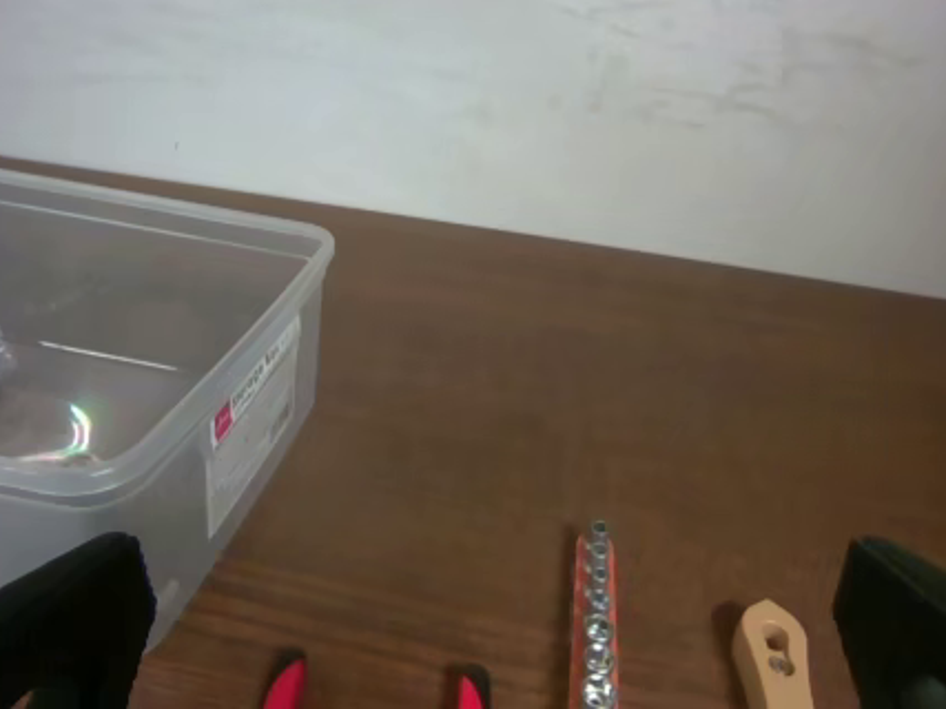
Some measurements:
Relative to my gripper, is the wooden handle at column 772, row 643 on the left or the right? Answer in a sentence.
Measured against the claw, the wooden handle at column 772, row 643 lies right.
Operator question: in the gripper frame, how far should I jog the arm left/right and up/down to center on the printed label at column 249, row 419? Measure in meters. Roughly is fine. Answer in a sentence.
The alignment correction needed for the printed label at column 249, row 419 in the end effector's frame is 0.10 meters left and 0.08 meters down.
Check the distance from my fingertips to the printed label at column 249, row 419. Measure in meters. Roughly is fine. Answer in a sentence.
The gap between the jaw tips and the printed label at column 249, row 419 is about 0.21 meters.
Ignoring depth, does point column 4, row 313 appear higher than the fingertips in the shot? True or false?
True.
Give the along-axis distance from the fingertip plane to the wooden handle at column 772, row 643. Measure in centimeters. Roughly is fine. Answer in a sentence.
For the fingertips to be even with the wooden handle at column 772, row 643, the arm must advance 13 centimeters.
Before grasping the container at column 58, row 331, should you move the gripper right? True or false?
False.
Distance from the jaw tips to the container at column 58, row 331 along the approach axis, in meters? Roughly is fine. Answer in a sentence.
Only counting the approach direction, the container at column 58, row 331 is forward of the fingertip plane by 0.29 meters.
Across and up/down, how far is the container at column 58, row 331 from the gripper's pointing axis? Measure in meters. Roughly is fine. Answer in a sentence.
To center the container at column 58, row 331 on the tool axis, the gripper moves 0.25 meters left and 0.11 meters down.
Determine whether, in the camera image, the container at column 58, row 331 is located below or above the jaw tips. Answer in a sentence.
In the camera image, the container at column 58, row 331 is above the jaw tips.
